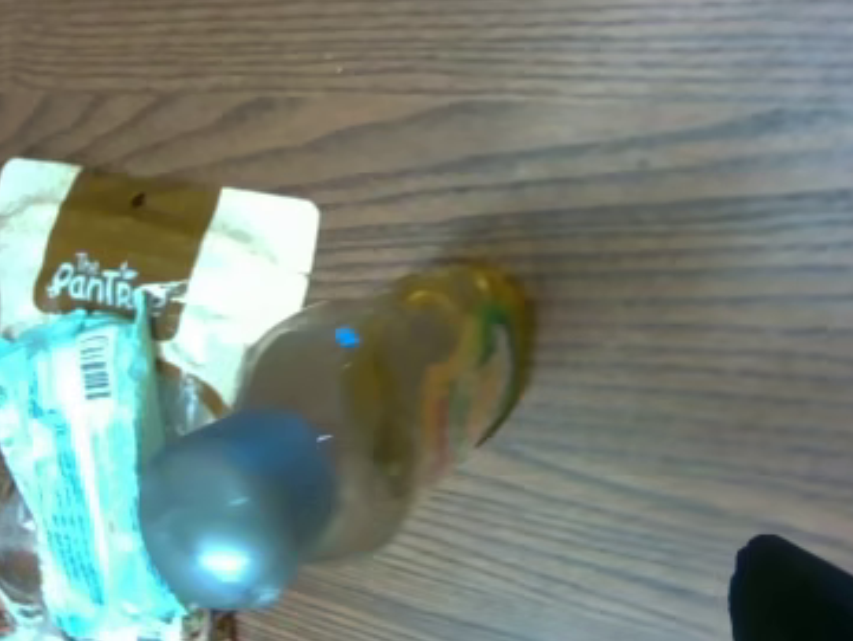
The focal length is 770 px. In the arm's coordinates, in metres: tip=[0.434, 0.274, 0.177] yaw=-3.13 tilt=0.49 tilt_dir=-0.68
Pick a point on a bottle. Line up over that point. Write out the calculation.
Bottle: at (381, 377)
Spot straight below the gripper: (572, 335)
Error right in the picture: about -0.024 m
Error up in the picture: about 0.008 m, after correcting for the viewing angle (in raw pixels, the point is below the landing spot)
Picture right, in the arm's axes = (cos(yaw), sin(yaw)) = (cos(-3.13), sin(-3.13)) = (-1.000, -0.012)
Picture up, in the arm's axes = (-sin(yaw), cos(yaw)) = (0.012, -1.000)
Move = error right * picture right + error up * picture up = -0.024 * (-1.000, -0.012) + 0.008 * (0.012, -1.000) = (0.024, -0.008) m
New position = tip + move = (0.434, 0.274) + (0.024, -0.008) = (0.458, 0.266) m
Length of the move = sqrt(0.024^2 + (-0.008)^2) = 0.025 m
Lined up before moving (within 0.02 m)? 0.025 >= 0.02, so no
